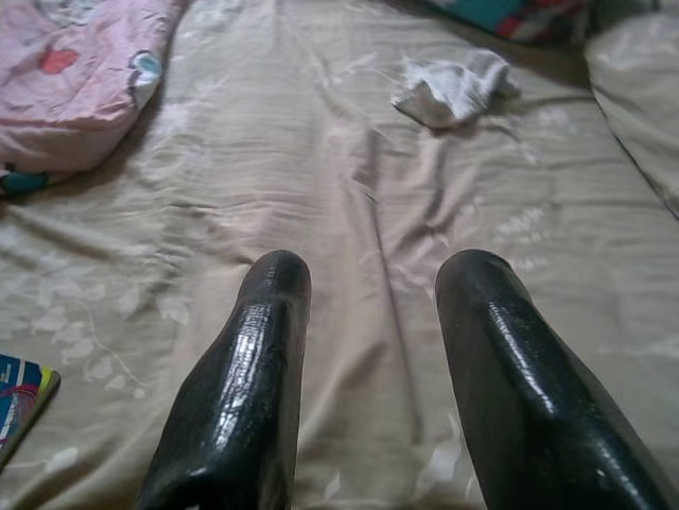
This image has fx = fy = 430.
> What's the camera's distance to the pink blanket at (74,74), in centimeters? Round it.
Approx. 60 centimetres.
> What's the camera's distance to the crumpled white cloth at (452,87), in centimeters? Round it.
Approx. 59 centimetres.
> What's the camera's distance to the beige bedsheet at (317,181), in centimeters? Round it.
Approx. 49 centimetres.
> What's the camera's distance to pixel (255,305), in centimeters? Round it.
Approx. 7 centimetres.
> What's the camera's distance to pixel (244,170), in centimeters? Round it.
Approx. 50 centimetres.
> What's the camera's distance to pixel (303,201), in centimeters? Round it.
Approx. 47 centimetres.
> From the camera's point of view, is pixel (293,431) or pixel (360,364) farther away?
Pixel (360,364).
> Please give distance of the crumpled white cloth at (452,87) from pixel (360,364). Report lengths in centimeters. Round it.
Approx. 43 centimetres.
